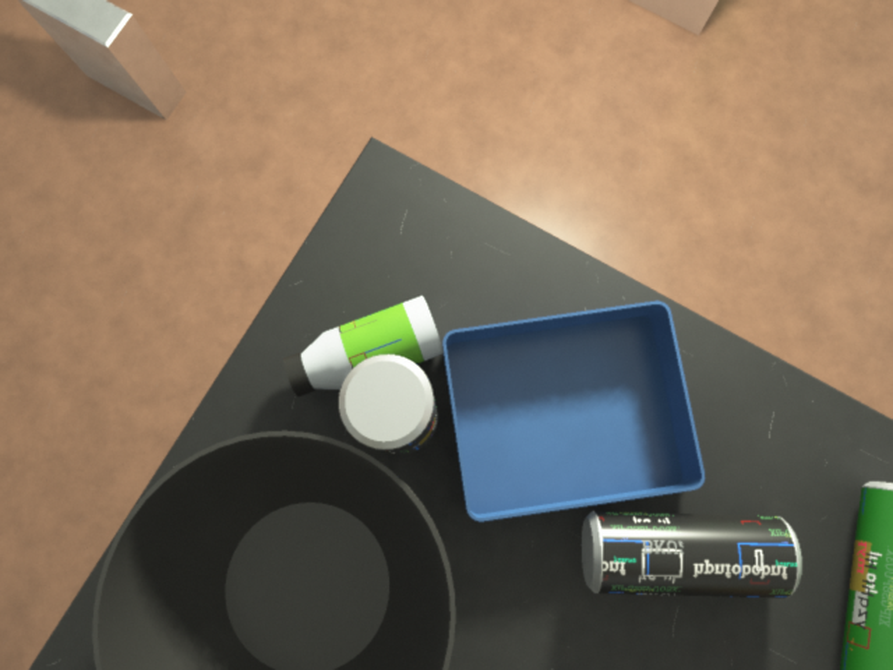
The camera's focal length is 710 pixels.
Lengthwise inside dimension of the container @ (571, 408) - 6 inches
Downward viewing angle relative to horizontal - 79°
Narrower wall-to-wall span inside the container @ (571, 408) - 5 inches
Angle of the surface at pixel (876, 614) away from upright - 39°
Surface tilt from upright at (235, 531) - 46°
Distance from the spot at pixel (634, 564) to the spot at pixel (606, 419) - 4 inches
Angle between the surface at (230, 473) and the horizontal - 65°
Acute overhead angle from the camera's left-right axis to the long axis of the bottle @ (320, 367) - 21°
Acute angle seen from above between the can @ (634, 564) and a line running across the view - 1°
